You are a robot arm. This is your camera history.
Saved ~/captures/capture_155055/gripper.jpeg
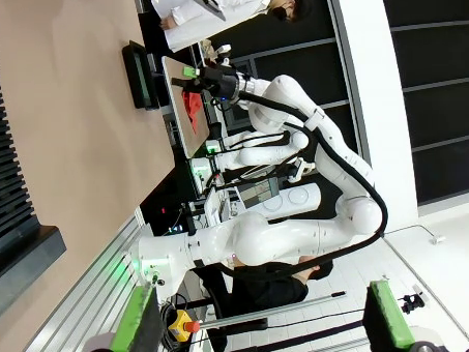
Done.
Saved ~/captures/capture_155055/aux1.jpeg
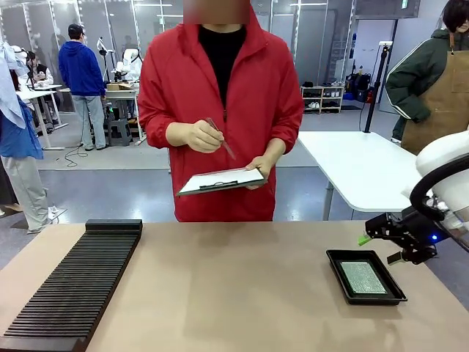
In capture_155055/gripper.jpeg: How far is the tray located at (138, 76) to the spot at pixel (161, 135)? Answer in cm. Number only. 25.0
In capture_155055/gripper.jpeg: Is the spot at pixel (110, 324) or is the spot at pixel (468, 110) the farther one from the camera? spot at pixel (468, 110)
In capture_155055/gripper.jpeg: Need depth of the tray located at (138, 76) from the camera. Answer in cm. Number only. 90.8
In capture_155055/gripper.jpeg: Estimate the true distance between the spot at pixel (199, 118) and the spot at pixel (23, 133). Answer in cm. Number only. 230.1
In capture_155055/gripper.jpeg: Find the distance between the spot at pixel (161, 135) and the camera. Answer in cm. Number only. 112.2
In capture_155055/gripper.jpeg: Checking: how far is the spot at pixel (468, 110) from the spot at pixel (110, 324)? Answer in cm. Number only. 535.1
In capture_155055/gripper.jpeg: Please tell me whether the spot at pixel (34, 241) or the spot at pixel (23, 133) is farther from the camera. spot at pixel (23, 133)
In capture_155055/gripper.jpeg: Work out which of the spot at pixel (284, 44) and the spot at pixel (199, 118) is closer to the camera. spot at pixel (199, 118)
